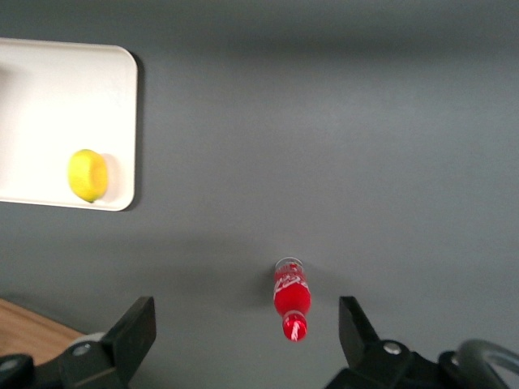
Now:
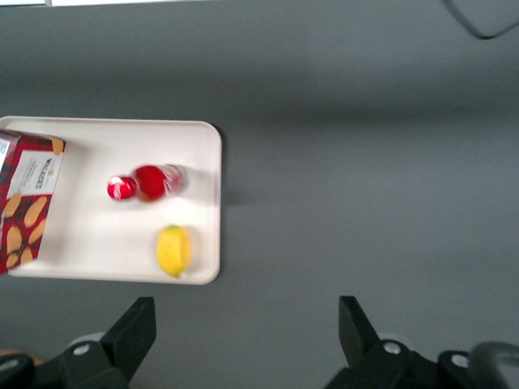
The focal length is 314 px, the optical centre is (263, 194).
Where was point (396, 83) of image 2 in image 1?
[316, 17]
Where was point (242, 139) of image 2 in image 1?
[159, 69]
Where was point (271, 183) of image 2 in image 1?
[187, 114]
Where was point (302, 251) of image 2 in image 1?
[216, 184]
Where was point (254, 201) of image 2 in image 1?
[169, 131]
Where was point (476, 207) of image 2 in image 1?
[394, 148]
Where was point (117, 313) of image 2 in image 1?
[36, 237]
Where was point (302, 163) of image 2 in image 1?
[218, 95]
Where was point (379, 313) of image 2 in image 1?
[291, 251]
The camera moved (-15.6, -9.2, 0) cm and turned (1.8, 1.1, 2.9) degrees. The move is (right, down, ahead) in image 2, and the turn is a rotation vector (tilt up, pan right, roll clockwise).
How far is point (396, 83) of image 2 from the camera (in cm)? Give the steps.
Match in image 1: (316, 17)
Lens distortion: small
Without the rotation = (316, 17) rotated by (-1.8, -1.1, -2.9) degrees = (300, 28)
Shift in x = 300 − 396 = -96 px
Pixels from centre = 300 − 263 = 37 px
Depth = (focal length × move right − pixels from centre × move ahead) / shift = (314 × (-15.6) − 37 × 0) / (-96) = (-4898.4 − 0) / (-96) = -4898.4 / (-96) = 51.0 cm
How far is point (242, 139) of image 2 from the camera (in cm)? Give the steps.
Match in image 1: (159, 69)
Lens distortion: small
Without the rotation = (159, 69) rotated by (-1.8, -1.1, -2.9) degrees = (148, 85)
Shift in x = 148 − 242 = -94 px
Pixels from centre = 148 − 263 = -115 px
Depth = (focal length × move right − pixels from centre × move ahead) / shift = (314 × (-15.6) − (-115) × 0) / (-94) = (-4898.4 − 0) / (-94) = -4898.4 / (-94) = 52.1 cm
